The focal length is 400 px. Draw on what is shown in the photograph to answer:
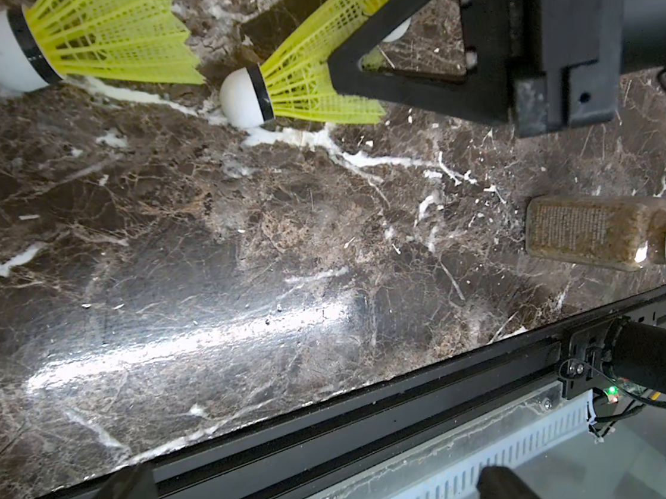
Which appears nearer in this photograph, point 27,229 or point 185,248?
point 27,229

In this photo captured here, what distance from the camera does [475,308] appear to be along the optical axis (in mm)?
348

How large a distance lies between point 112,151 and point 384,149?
166 mm

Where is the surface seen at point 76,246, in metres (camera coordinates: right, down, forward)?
(-0.122, -0.001, 0.183)

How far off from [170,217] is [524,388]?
362 millimetres

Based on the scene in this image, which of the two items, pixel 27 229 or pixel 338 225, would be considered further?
pixel 338 225

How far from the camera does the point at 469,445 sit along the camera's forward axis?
0.359 meters

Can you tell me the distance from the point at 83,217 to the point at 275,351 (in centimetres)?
12.8

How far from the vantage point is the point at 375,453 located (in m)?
0.302

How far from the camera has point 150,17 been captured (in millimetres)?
144

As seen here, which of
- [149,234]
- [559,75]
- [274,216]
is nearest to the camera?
[559,75]

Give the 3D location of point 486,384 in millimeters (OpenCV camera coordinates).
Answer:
(138, 115, 367)

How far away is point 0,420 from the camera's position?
175 millimetres

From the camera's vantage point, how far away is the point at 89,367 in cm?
19.2

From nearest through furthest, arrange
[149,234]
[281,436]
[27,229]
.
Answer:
[27,229] → [149,234] → [281,436]

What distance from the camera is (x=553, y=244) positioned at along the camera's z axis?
35.0 centimetres

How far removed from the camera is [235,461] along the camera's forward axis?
24.2 cm

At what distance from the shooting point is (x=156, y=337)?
0.208m

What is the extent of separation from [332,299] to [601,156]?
0.341 meters

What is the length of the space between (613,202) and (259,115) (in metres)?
0.277

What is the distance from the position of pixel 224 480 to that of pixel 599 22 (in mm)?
267

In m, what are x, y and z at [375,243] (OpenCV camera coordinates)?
(0.029, -0.004, 0.281)

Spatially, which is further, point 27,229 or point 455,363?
point 455,363
